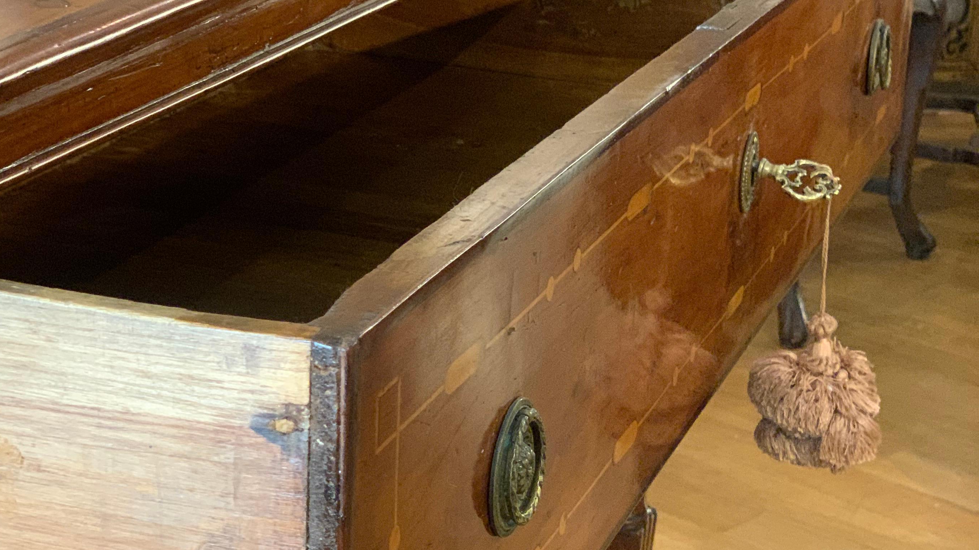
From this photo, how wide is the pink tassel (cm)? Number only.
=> 7.6
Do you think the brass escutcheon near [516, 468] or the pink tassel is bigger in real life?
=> pink tassel
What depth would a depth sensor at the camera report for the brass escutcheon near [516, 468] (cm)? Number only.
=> 99.7
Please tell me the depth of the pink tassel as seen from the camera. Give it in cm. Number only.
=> 137.7
